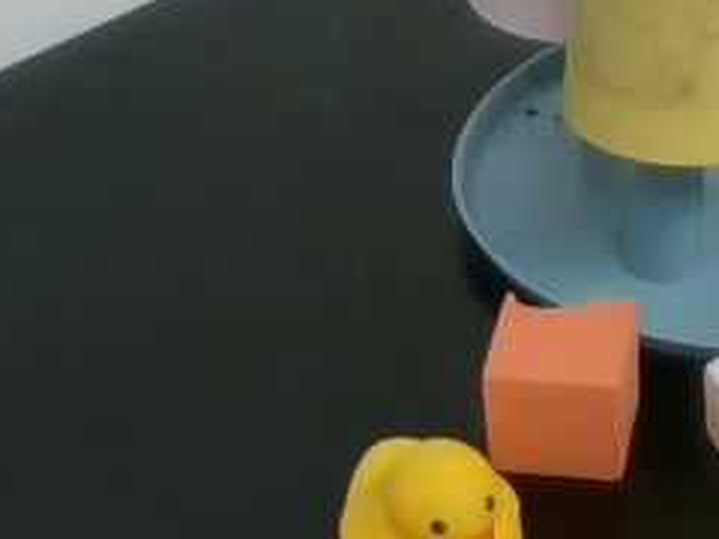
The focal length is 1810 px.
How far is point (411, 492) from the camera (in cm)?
44.3
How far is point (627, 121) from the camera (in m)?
0.48
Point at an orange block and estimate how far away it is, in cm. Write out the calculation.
Pixel: (561, 366)
Edges: (557, 473), (562, 308)
Size in pixels = sqrt((562 - 557)^2 + (473 - 308)^2) = 165 px
Physical size ≈ 4.4 cm
Depth = focal length * physical size / size in pixels = 1810 * 4.4 / 165 = 48.3 cm
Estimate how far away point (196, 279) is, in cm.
58.2
